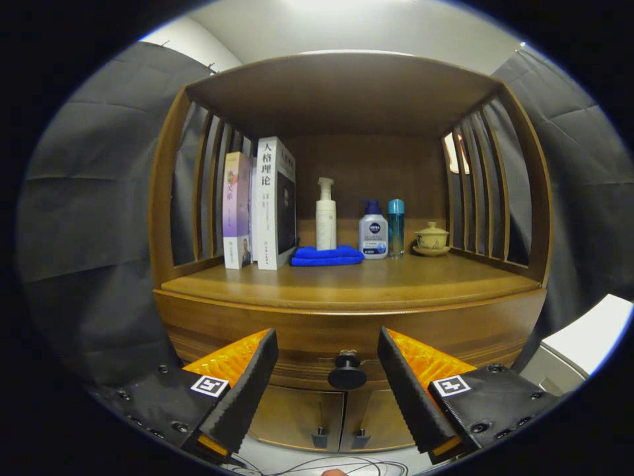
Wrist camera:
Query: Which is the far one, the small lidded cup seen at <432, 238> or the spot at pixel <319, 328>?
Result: The small lidded cup seen at <432, 238>.
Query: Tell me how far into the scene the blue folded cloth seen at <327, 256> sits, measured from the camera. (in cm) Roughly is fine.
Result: 38 cm.
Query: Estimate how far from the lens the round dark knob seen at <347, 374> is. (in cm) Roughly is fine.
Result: 16 cm.
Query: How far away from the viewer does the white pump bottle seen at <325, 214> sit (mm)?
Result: 443 mm.
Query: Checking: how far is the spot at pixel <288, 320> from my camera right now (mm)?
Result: 199 mm.
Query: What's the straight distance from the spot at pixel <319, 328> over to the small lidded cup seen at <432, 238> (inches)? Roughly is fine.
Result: 14 in.
